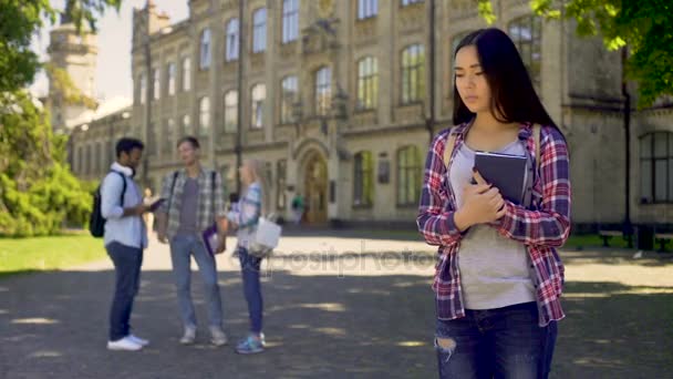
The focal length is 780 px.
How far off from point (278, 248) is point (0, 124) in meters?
9.29

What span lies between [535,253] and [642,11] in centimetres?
721

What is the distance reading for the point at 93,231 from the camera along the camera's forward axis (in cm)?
743

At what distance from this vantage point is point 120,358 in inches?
263

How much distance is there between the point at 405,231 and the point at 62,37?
189 ft

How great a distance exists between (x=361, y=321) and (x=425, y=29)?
82.3ft

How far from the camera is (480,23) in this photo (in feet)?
97.5

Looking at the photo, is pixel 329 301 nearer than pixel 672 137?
Yes

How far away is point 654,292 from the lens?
11336mm

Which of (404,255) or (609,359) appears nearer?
(609,359)

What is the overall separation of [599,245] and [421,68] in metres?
12.6

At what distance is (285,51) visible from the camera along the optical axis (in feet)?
134

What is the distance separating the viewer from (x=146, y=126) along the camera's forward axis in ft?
179

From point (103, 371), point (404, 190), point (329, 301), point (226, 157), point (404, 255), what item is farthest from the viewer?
point (226, 157)

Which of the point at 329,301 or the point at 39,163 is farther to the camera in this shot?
the point at 39,163

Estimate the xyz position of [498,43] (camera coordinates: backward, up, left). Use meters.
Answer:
(-2.59, 0.48, -0.54)

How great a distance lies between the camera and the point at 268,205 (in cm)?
4134

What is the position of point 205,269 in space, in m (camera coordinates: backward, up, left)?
(-7.44, -0.76, 1.25)

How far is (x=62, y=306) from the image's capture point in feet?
32.7

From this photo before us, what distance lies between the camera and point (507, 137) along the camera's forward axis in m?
2.65

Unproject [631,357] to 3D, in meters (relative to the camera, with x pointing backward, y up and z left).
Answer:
(-6.64, -1.42, -2.50)

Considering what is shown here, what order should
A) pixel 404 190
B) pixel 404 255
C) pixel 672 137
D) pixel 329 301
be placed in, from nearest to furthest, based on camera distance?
pixel 329 301 < pixel 404 255 < pixel 672 137 < pixel 404 190

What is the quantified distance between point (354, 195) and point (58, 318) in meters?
26.8
